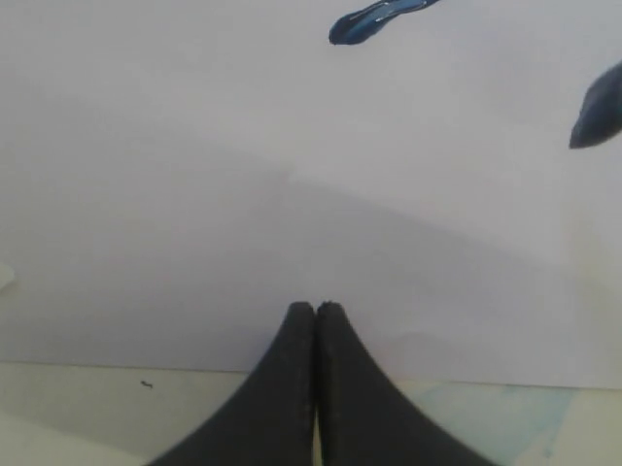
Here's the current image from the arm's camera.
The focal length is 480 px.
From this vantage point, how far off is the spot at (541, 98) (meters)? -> approximately 0.169m
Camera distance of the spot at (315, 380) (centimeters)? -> approximately 9.3cm
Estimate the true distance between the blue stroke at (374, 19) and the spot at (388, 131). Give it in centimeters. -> approximately 4.3cm
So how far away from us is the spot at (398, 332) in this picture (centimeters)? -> approximately 14.3cm
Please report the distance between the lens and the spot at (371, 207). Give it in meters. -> approximately 0.152m
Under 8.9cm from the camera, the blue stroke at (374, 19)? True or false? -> false
